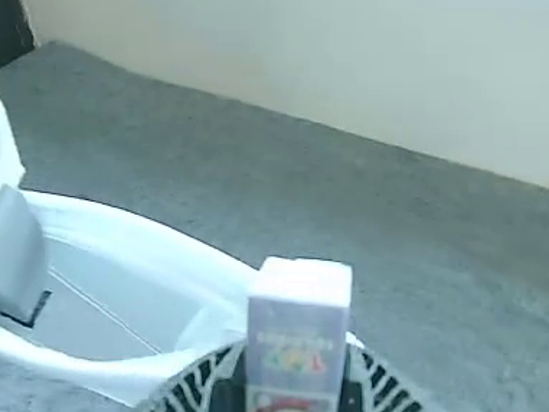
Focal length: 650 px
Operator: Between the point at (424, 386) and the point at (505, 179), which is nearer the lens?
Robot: point at (424, 386)
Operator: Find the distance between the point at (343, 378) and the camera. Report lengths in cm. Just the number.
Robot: 11.5
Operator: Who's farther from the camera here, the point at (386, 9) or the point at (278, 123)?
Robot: point at (278, 123)
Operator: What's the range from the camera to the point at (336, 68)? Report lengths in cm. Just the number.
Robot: 52.3
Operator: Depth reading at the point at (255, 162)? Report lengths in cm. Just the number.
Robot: 53.3
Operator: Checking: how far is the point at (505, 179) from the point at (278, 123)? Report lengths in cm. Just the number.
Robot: 20.1
